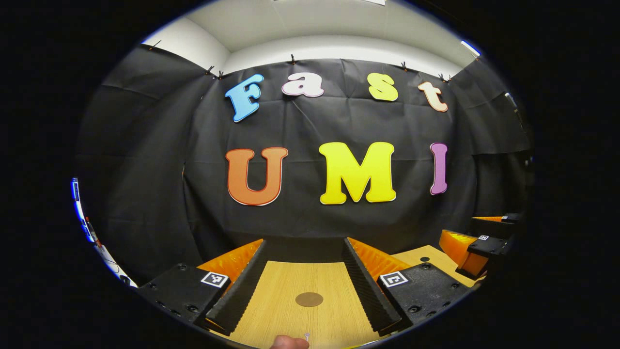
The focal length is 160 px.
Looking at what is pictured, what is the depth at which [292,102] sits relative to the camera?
601mm

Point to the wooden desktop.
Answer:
(271, 300)

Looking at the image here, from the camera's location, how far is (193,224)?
57.0 cm

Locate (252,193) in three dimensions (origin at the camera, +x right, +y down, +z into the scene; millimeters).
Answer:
(-234, 79, 586)

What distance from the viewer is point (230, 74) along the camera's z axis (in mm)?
651

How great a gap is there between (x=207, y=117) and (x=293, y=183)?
621 millimetres

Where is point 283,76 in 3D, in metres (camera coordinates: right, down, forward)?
(-0.134, -0.577, 0.619)

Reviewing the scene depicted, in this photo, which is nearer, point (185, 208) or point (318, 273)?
point (318, 273)

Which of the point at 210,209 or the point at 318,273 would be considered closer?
the point at 318,273

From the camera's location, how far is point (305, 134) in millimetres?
591

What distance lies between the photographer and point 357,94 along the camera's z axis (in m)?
0.591

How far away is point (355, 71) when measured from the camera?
1.980 ft

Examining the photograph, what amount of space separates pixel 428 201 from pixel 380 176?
0.301 metres

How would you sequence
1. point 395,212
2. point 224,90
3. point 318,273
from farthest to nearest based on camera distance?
point 224,90 → point 395,212 → point 318,273

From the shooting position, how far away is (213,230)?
1.916ft

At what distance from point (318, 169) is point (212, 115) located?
2.071ft

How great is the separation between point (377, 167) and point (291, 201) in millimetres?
370

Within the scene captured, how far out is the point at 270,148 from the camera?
59.4 cm

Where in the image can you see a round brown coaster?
(309, 299)
